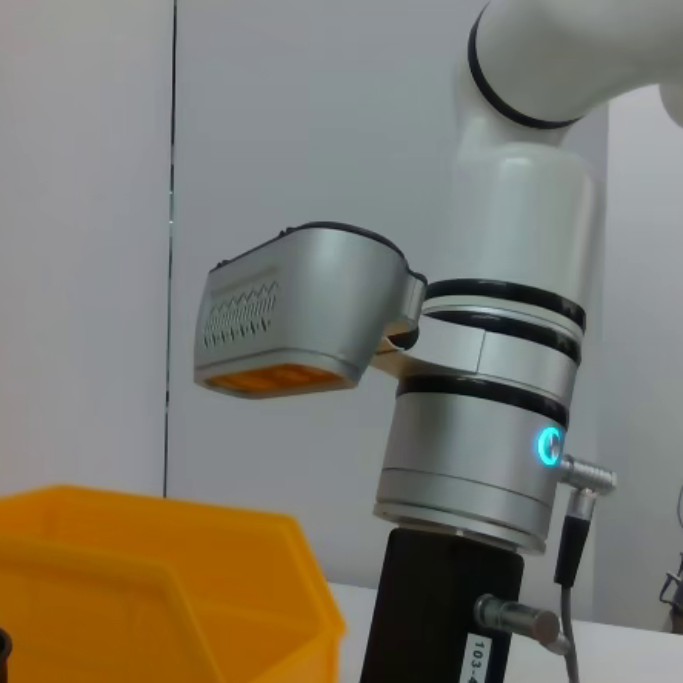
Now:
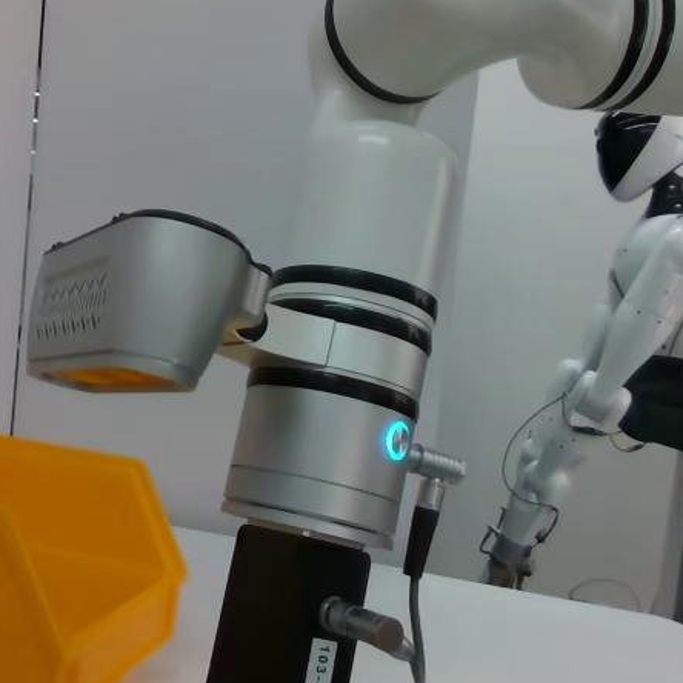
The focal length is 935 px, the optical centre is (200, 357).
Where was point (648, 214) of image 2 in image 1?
out of view
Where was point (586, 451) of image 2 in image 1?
out of view
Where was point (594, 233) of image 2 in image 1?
out of view
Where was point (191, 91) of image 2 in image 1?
[317, 156]
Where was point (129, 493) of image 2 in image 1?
[283, 548]
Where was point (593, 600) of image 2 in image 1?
out of view
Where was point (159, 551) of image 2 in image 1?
[315, 605]
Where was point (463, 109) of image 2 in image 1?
[595, 147]
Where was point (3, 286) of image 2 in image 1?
[150, 356]
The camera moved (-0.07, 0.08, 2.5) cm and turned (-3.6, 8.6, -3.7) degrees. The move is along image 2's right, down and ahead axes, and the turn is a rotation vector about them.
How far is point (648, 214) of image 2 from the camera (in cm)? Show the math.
Same point in image 1: out of view, so can't triangulate
Depth ≈ 200.6 cm
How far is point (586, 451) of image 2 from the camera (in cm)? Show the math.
Same point in image 1: out of view, so can't triangulate
Depth ≈ 186.3 cm
